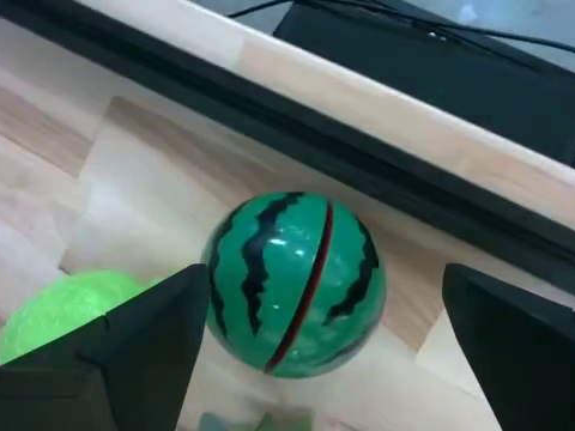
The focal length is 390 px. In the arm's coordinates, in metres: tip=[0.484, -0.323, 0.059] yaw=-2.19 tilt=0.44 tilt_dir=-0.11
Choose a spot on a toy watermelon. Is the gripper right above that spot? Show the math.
Toy watermelon: pixel (292, 284)
Where the gripper would land: (338, 280)
Gap right in the image ≈ -0.012 m
Gap up in the image ≈ -0.001 m
Image right, in the arm's axes = (cos(yaw), sin(yaw)) = (cos(-2.19), sin(-2.19)) = (-0.580, -0.814)
Image up, in the arm's axes = (-sin(yaw), cos(yaw)) = (0.814, -0.580)
Move = gap right * image right + gap up * image up = -0.012 * (-0.580, -0.814) + (-0.001) * (0.814, -0.580) = (0.006, 0.010) m
Target = tip + move = (0.484, -0.323) + (0.006, 0.010) = (0.490, -0.313) m
Distance to move = sqrt(0.006^2 + 0.010^2) = 0.012 m
Lined up (within 0.02 m)? 0.012 < 0.02, so yes
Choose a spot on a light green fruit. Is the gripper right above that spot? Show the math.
Light green fruit: pixel (68, 314)
Where the gripper would land: (338, 280)
Gap right in the image ≈ -0.099 m
Gap up in the image ≈ -0.018 m
Image right, in the arm's axes = (cos(yaw), sin(yaw)) = (cos(-2.19), sin(-2.19)) = (-0.580, -0.814)
Image up, in the arm's axes = (-sin(yaw), cos(yaw)) = (0.814, -0.580)
Move = gap right * image right + gap up * image up = -0.099 * (-0.580, -0.814) + (-0.018) * (0.814, -0.580) = (0.043, 0.091) m
Target = tip + move = (0.484, -0.323) + (0.043, 0.091) = (0.527, -0.232) m
Distance to move = sqrt(0.043^2 + 0.091^2) = 0.101 m
Lined up (within 0.02 m)? 0.101 >= 0.02, so no
